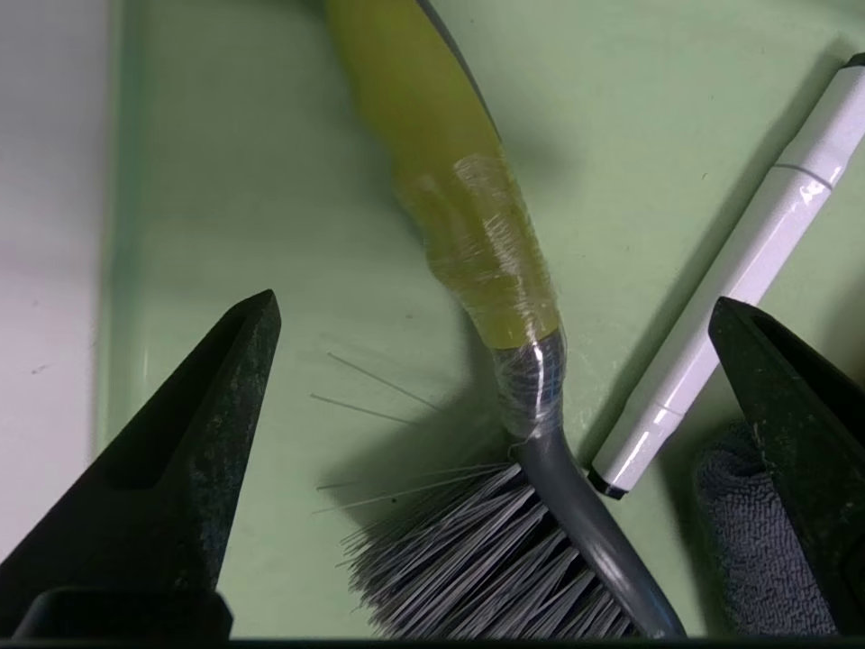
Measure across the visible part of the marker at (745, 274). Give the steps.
True size ≈ 1.8 cm
Opposite edges: (717, 256), (767, 289)
Size in pixels = sqrt((767 - 717)^2 + (289 - 256)^2) = 60 px
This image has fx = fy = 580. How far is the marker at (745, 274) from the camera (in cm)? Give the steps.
Distance from the camera = focal length * true size / size in pixels = 580 * 1.8 / 60 = 17.4 cm
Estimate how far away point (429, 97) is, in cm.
13.4
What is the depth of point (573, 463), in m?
0.176
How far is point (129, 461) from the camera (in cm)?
7.7
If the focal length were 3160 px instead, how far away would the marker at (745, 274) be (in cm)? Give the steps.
Distance from the camera = focal length * true size / size in pixels = 3160 * 1.8 / 60 = 94.8 cm
